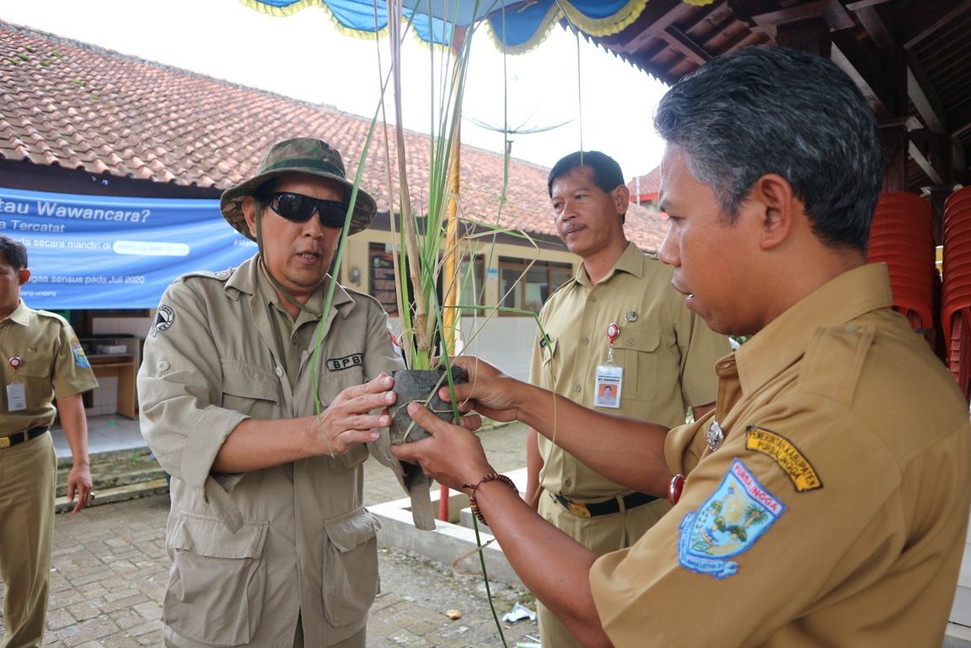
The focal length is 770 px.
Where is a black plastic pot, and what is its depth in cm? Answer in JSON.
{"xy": [421, 393], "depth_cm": 123.4}
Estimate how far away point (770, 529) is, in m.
0.826
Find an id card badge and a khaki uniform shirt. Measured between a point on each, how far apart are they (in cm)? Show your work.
Id card badge: at (608, 376), depth ≈ 187.8 cm
Khaki uniform shirt: at (639, 348), depth ≈ 189.9 cm
Gap in the image plane ≈ 10.3 cm
Depth gap = 189.9 − 187.8 = 2.1 cm
Straight-line distance = √(gap in the image plane² + depth gap²) = √(10.3² + 2.1²) = 10.5 cm
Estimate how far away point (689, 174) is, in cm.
99.2
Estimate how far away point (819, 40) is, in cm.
207.1
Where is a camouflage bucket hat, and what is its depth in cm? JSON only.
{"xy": [297, 162], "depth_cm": 144.0}
